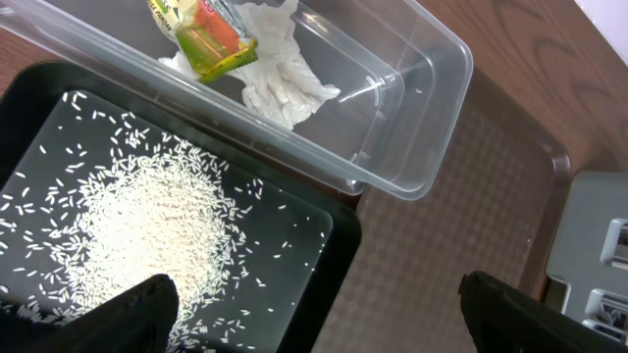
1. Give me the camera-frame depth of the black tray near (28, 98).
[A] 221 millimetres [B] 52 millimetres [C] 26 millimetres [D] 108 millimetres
A
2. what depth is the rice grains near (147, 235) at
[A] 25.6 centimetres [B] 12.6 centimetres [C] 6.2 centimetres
A
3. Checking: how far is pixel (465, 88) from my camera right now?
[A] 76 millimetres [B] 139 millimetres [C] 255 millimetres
C
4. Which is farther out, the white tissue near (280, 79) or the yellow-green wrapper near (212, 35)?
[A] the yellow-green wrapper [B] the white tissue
B
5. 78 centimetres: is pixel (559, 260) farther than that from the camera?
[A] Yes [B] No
B
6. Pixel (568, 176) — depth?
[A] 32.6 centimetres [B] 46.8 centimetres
B
